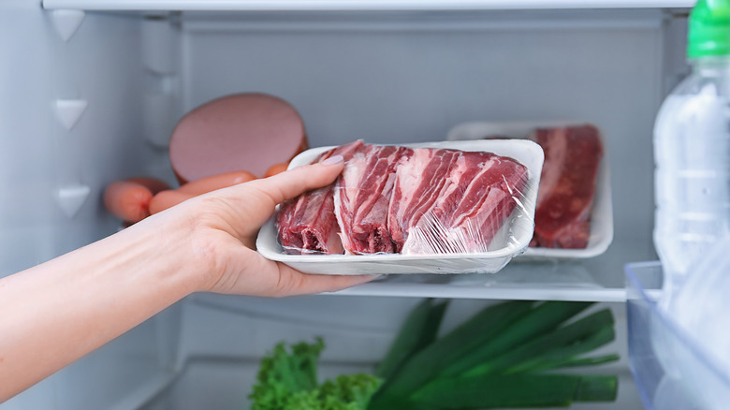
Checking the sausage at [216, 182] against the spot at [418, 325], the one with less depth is the sausage at [216, 182].
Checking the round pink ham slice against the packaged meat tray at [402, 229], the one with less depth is the packaged meat tray.
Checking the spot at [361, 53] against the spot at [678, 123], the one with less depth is the spot at [678, 123].
